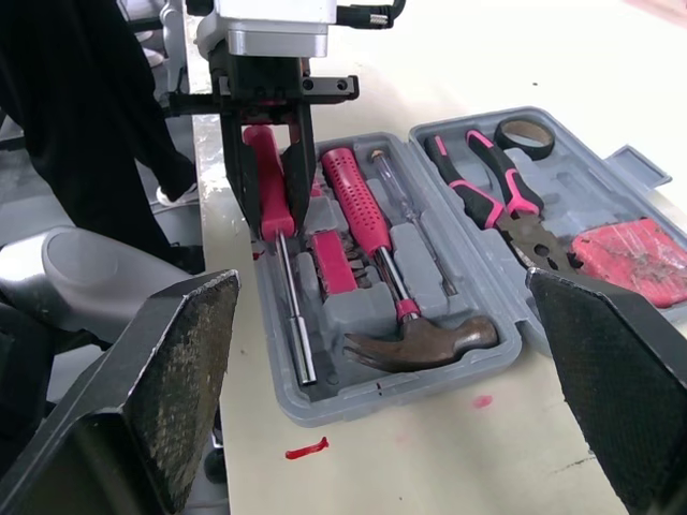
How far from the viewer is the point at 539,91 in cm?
41.7

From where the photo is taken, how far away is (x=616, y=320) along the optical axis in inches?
2.71

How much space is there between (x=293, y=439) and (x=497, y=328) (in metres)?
0.112

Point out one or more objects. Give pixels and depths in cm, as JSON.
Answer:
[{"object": "tape roll", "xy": [526, 131], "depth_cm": 31.9}, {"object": "pliers", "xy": [519, 194], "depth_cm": 26.2}, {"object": "red tape measure", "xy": [633, 259], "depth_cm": 22.7}]

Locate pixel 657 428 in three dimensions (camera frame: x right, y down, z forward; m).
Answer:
(0.046, 0.025, 0.061)

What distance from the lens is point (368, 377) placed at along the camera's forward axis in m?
0.204

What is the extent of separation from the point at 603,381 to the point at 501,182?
0.226 meters

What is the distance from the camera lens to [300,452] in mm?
191

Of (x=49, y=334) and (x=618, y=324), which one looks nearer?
(x=618, y=324)

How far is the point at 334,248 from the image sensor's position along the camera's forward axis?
24.4 cm

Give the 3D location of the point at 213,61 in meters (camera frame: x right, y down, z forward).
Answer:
(-0.068, -0.102, 0.214)

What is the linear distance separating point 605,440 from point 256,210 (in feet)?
0.648

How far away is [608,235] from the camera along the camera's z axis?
9.37 inches

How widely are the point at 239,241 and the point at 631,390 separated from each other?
0.247 metres

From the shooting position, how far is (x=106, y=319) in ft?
1.149

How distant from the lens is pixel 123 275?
1.207 feet

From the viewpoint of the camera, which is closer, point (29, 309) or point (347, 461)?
point (347, 461)
